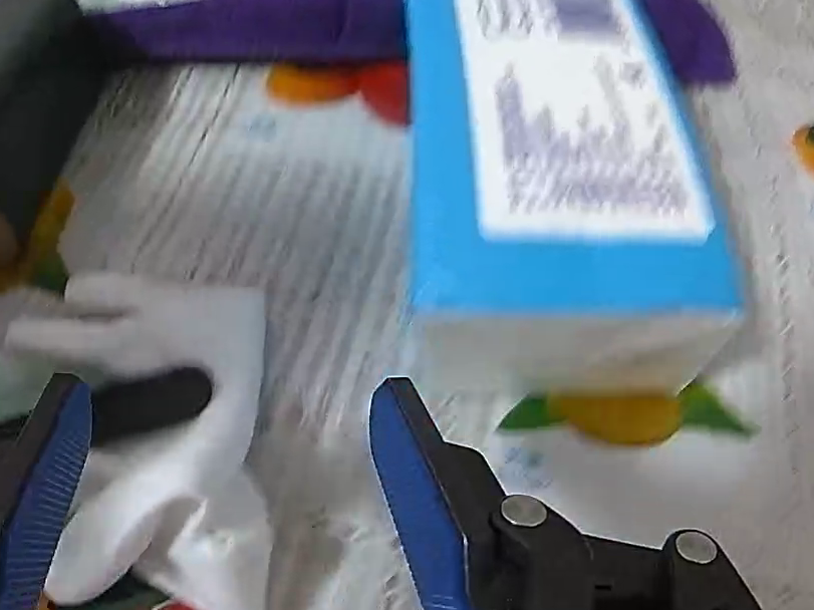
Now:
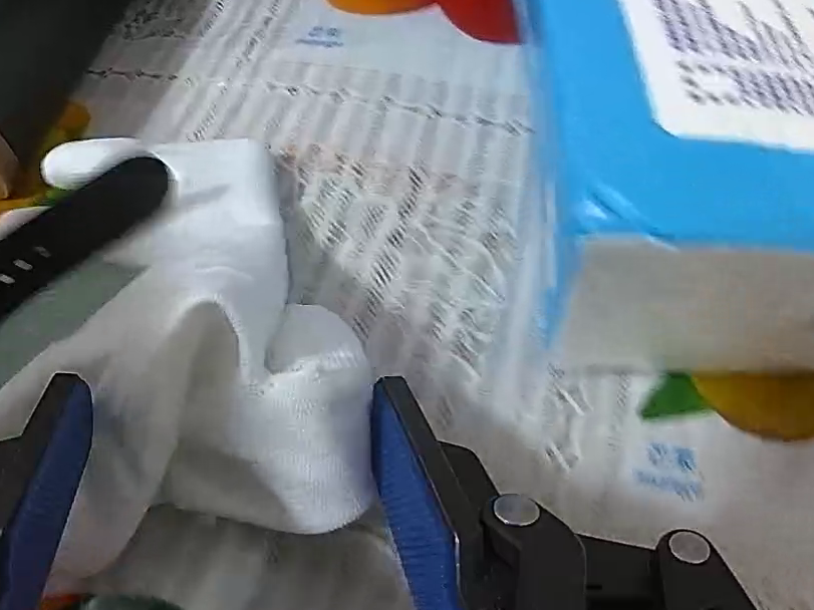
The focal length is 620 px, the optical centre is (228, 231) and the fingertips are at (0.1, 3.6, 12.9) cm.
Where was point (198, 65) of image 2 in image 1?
[161, 153]
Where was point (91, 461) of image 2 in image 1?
[88, 467]
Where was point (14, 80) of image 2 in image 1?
[11, 170]
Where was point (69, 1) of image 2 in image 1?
[53, 99]
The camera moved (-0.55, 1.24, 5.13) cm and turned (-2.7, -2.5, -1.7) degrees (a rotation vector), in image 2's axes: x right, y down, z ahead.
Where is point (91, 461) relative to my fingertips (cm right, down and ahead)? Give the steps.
Same point in image 1: (88, 467)
Lens distortion: too large to triangulate
Depth by eye: about 11.9 cm
Right of the camera: about -2.8 cm
Down from the camera: about 4.7 cm
Offset = (right, down, depth) - fingertips = (-2.8, 4.7, 11.9) - (0.1, 3.6, 12.9) = (-2.9, 1.1, -1.0) cm
Would closing now pinch that exact spot? maybe
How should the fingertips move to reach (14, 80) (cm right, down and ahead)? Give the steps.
Same point in image 1: (11, 170)
Lens distortion: too large to triangulate
Depth by eye: about 19.4 cm
Right of the camera: about -7.2 cm
Down from the camera: about -5.0 cm
Offset = (right, down, depth) - fingertips = (-7.2, -5.0, 19.4) - (0.1, 3.6, 12.9) = (-7.3, -8.6, 6.5) cm
Would closing now pinch that exact spot? no
